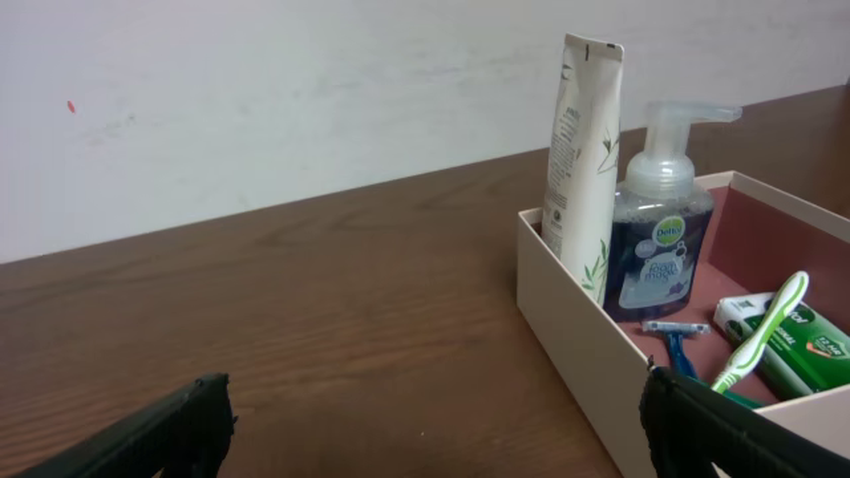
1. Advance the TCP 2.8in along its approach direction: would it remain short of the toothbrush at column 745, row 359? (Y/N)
Y
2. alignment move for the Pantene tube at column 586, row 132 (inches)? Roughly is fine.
right by 4in, then up by 1in
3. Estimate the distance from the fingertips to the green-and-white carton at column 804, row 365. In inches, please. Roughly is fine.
11in
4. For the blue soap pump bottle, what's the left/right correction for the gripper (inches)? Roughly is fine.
right by 6in
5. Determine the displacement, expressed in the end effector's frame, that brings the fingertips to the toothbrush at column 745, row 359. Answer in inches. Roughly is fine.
right by 8in, then down by 4in, then forward by 5in
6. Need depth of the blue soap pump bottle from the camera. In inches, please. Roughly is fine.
11in
